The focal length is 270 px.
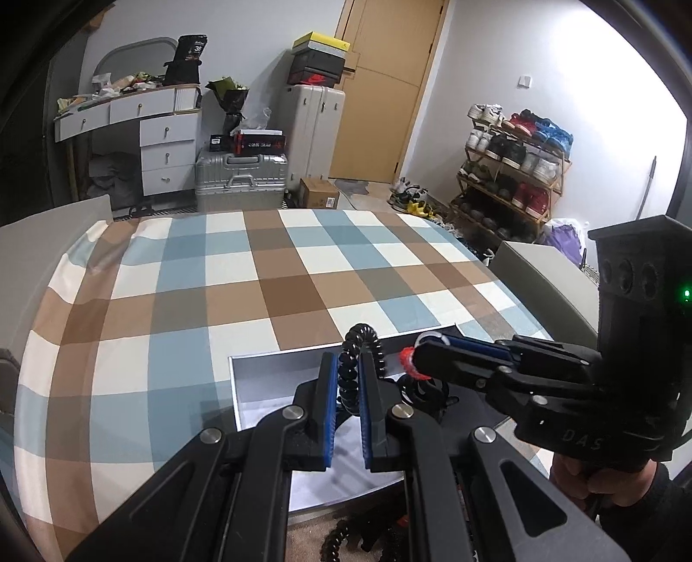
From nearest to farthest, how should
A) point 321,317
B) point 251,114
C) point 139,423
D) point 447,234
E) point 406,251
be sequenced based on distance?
1. point 139,423
2. point 321,317
3. point 406,251
4. point 447,234
5. point 251,114

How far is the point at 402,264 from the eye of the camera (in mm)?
402

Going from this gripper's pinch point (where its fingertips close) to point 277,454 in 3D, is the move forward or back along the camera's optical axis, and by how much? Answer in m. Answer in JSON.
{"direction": "back", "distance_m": 0.070}

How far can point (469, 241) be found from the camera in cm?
154.6

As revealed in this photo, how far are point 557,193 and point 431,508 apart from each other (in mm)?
1702

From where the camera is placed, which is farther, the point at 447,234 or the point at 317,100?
the point at 317,100

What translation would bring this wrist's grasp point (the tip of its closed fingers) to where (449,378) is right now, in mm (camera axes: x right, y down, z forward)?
(53, 8, -5)

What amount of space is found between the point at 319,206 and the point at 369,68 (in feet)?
4.42

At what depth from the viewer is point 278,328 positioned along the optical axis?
25.5 cm

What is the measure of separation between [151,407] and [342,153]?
224.4 cm

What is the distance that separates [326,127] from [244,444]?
163.1cm

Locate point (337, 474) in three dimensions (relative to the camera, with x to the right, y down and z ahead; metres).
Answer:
(-0.006, 0.128, 0.159)

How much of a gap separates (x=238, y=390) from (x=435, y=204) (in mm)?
2125

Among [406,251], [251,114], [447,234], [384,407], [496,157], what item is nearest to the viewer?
[384,407]

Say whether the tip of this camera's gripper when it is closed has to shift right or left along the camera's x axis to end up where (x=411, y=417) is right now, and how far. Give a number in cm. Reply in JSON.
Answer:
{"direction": "right", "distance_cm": 2.0}

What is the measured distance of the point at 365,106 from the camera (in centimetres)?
176.3

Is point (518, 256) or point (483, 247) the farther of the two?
point (483, 247)

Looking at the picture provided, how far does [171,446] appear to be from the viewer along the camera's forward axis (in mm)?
141

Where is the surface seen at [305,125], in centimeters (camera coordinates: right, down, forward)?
(-23.5, -96.0, 127.1)

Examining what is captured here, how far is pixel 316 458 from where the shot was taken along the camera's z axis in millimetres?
65

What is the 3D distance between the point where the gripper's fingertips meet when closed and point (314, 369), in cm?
6.1

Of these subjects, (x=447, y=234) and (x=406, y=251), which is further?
(x=447, y=234)

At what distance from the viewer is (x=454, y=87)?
1567mm

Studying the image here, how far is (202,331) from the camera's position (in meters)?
0.23

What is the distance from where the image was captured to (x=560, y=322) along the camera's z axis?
371mm

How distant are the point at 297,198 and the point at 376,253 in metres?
1.29

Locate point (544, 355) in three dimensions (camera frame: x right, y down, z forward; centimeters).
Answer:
(12.0, 3.6, 12.6)
